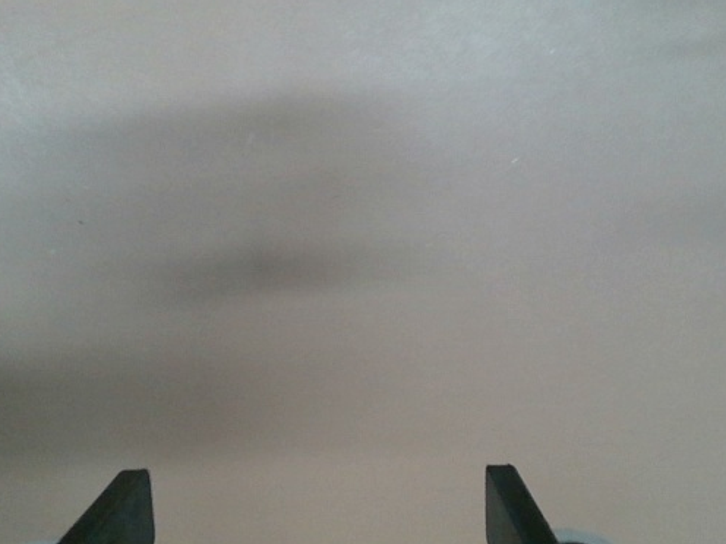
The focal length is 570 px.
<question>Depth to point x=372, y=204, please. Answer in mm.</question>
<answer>Somewhere near 421 mm.</answer>
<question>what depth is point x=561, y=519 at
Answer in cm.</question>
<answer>Roughly 50.9 cm.</answer>
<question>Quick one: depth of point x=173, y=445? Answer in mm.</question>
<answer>Point x=173, y=445 sits about 497 mm away.</answer>
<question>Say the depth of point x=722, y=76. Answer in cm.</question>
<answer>Roughly 38.2 cm.</answer>
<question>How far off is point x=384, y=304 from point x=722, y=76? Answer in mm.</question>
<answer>Straight line: 285 mm.</answer>
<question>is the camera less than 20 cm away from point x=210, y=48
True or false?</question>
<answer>False</answer>
